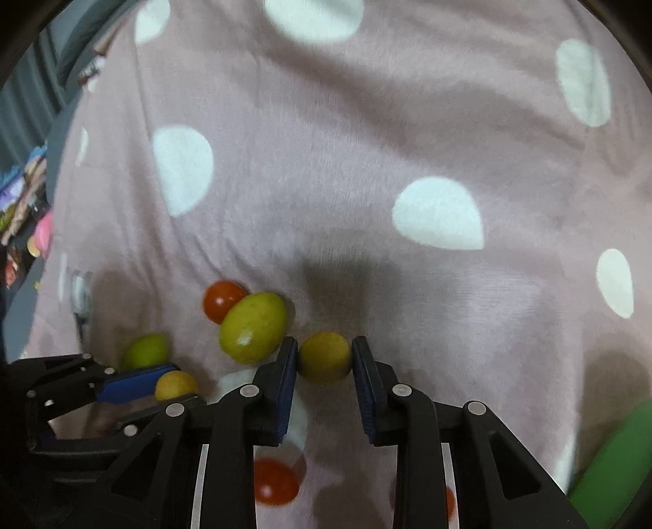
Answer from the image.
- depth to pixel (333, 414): 4.8 inches
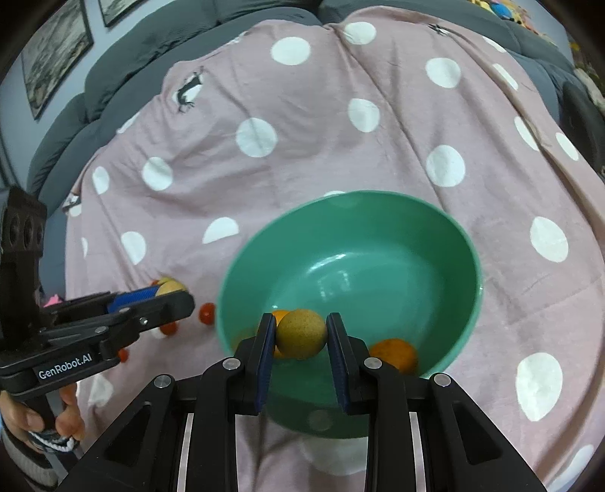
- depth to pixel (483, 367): 5.4 inches
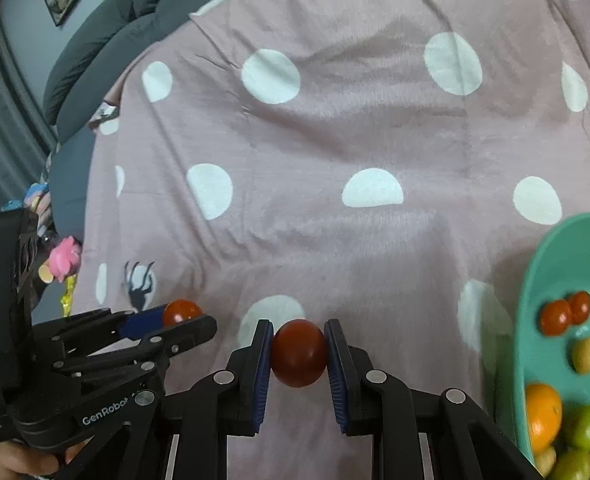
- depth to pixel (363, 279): 9.0 inches
